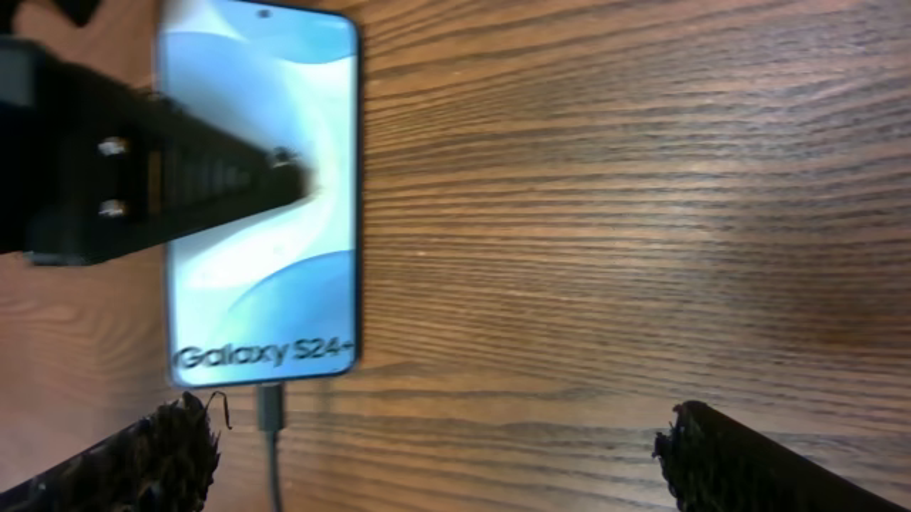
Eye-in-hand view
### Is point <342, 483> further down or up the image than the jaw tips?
down

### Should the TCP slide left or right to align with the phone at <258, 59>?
left

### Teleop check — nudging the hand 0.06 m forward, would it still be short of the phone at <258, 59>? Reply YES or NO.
YES

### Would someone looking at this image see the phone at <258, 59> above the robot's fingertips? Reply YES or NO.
YES

